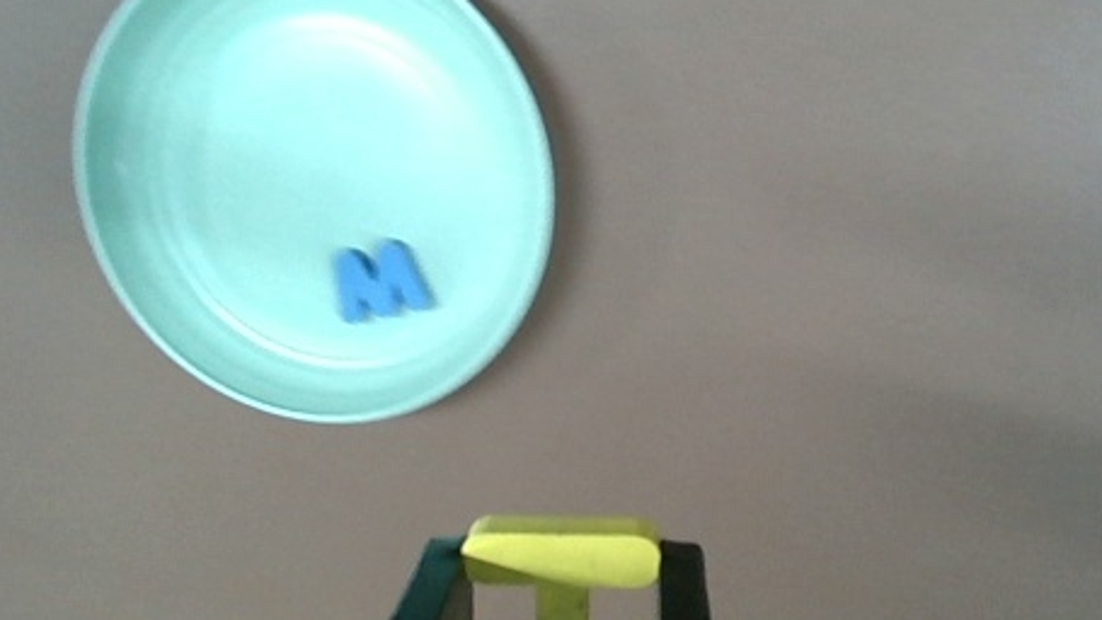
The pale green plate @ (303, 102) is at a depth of 15.3 inches.
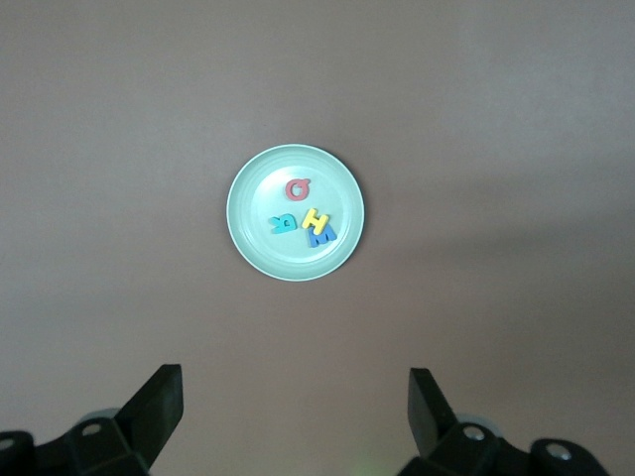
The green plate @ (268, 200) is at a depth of 22.6 inches.
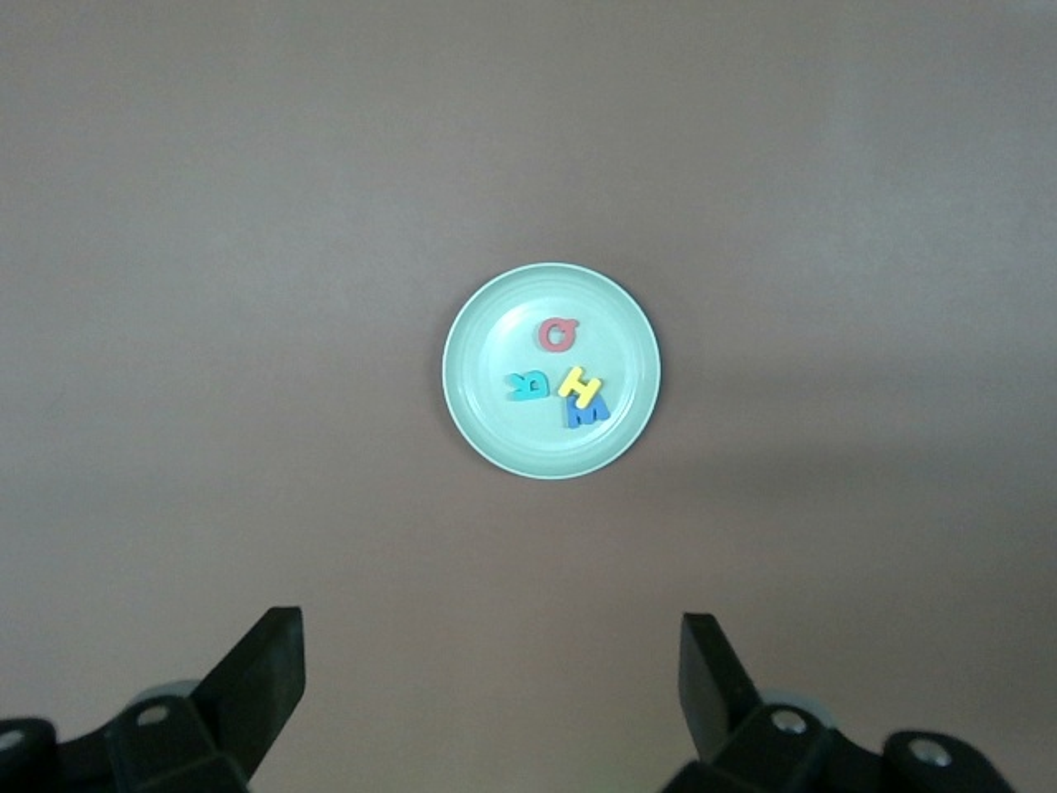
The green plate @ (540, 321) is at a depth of 23.6 inches.
